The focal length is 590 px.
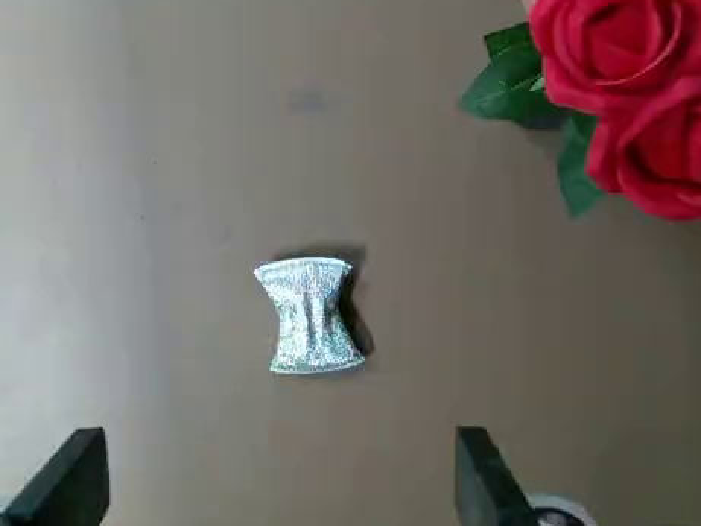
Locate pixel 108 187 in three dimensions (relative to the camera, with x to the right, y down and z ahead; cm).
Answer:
(-24.2, -7.5, 57.3)

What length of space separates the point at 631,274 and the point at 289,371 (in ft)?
1.167

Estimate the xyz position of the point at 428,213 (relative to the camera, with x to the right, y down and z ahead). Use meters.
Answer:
(0.076, -0.049, 0.585)

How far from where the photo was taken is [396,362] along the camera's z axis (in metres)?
0.611

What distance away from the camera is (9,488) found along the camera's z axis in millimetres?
626

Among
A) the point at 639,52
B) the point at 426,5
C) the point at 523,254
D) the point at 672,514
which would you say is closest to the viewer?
the point at 639,52

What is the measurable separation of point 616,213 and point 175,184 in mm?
436

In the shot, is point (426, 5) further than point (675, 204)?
Yes

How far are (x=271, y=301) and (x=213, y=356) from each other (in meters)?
0.084

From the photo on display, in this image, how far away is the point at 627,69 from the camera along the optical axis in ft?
0.733

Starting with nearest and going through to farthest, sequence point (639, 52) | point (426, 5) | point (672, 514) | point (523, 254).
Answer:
point (639, 52), point (426, 5), point (523, 254), point (672, 514)

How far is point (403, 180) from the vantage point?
0.579 m

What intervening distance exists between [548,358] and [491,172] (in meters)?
0.198

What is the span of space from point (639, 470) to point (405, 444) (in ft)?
0.801

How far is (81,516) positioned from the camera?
0.124 metres

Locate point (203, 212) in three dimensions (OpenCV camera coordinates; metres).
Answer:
(-0.148, -0.051, 0.579)

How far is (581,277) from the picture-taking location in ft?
1.970

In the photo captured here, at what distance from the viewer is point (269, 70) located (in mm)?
557

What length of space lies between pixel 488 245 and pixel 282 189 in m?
0.212

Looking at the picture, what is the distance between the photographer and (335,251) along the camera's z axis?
1.934ft

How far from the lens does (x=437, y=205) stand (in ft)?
1.917

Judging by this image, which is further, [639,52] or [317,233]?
[317,233]
